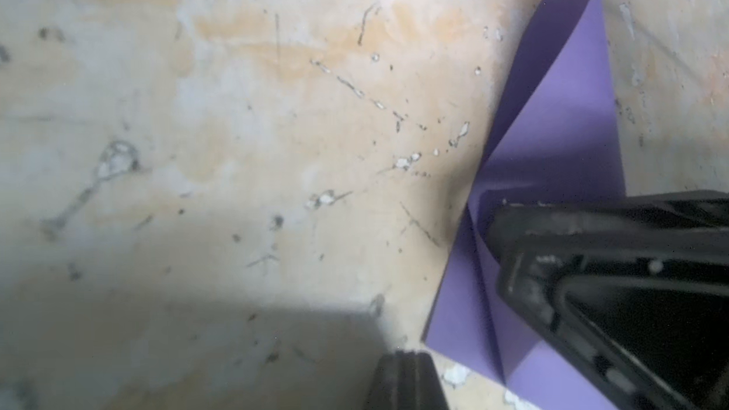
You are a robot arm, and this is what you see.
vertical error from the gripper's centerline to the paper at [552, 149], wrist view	Up: 3.1 cm.
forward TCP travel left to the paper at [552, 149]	5.1 cm.
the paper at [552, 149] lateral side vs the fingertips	Right.
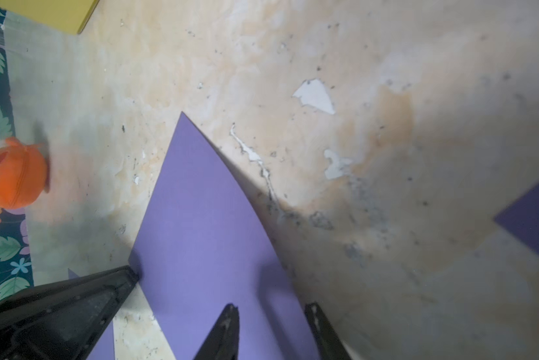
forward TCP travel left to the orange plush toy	20.5 cm.
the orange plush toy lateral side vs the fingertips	Left.
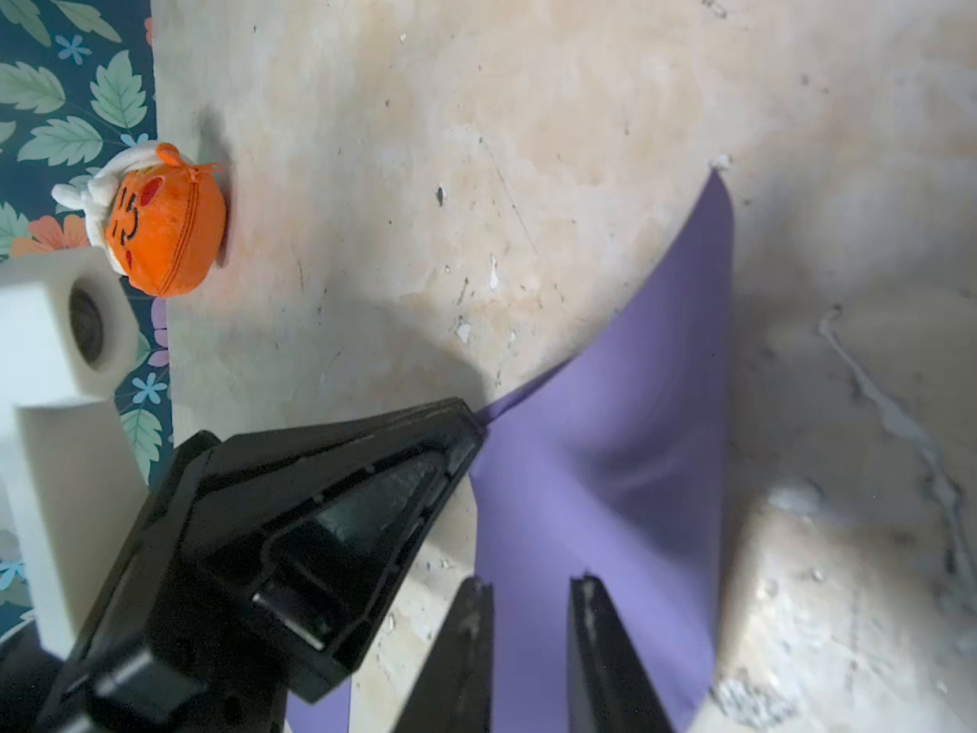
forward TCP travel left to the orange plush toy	25.6 cm.
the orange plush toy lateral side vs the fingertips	Left.
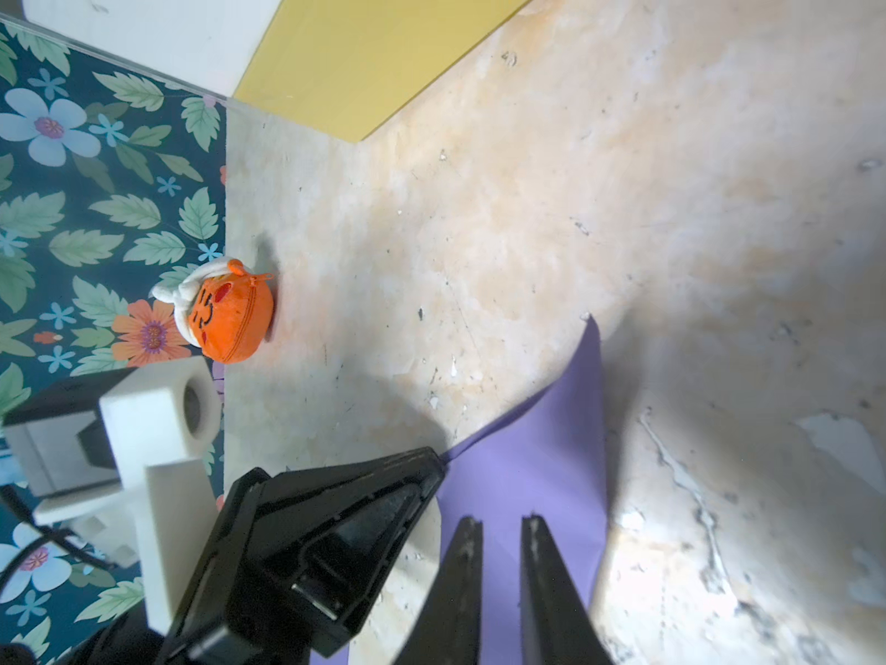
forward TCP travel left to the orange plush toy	25.7 cm.
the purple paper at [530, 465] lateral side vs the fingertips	Right.
